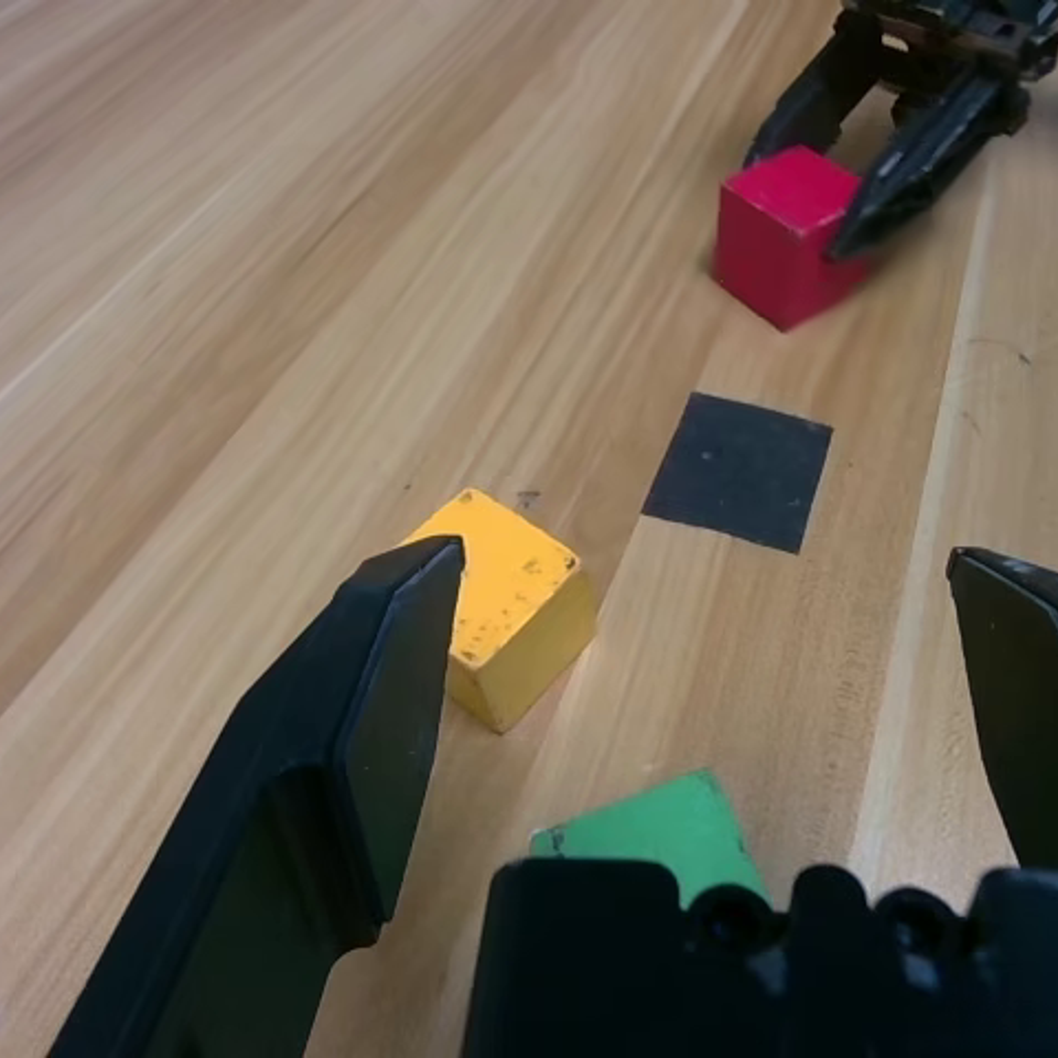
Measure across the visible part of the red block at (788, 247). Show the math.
Real span ≈ 6.1 cm
Endpoints: (778, 154), (797, 323)
Span in the image = √((797 − 778)² + (323 − 154)²) = 170 px
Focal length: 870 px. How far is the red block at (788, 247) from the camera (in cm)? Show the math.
Depth = focal length × real span ÷ span in the image = 870 × 6.1 ÷ 170 = 31.2 cm
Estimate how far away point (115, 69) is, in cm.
43.6
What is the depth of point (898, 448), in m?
0.279
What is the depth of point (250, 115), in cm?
40.7
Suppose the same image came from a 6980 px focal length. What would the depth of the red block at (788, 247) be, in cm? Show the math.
Depth = focal length × real span ÷ span in the image = 6980 × 6.1 ÷ 170 = 250.5 cm
